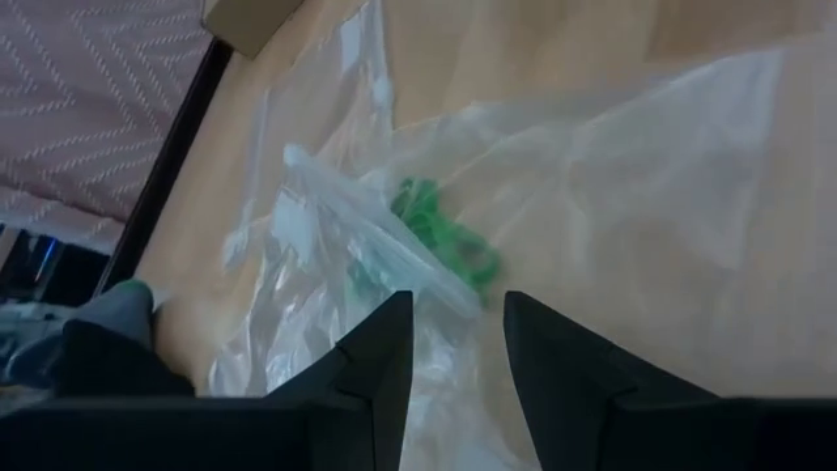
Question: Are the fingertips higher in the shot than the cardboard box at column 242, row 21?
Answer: no

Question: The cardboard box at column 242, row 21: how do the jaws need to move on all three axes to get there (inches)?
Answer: 6.6 inches to the left, 4.3 inches up, 12.4 inches forward

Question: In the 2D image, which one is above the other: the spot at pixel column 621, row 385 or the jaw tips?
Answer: the jaw tips

